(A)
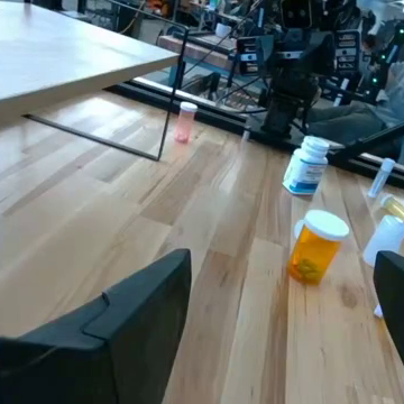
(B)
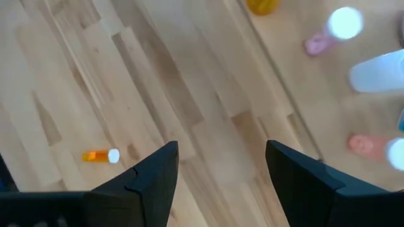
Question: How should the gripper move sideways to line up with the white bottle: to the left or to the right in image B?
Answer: Right.

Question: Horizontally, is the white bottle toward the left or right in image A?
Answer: Right.

